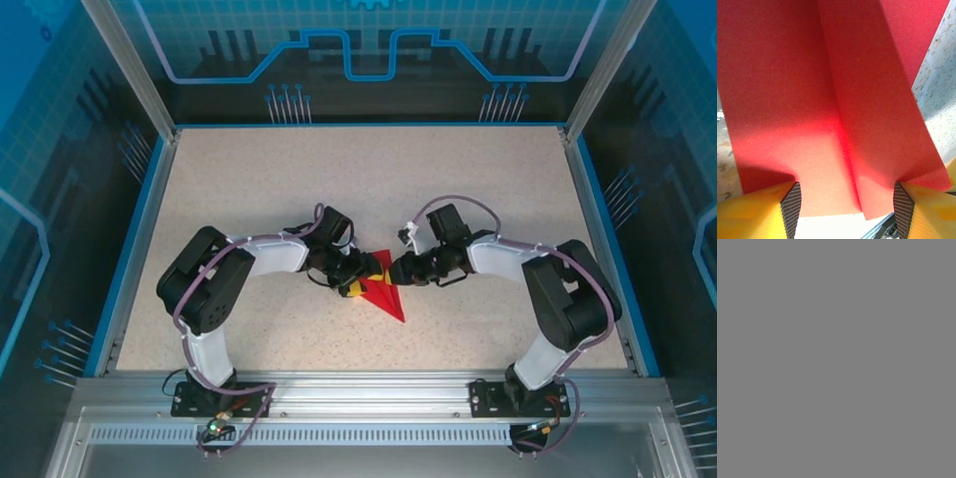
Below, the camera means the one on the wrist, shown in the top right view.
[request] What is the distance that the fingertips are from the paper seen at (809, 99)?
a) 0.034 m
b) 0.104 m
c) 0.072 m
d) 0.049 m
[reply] d
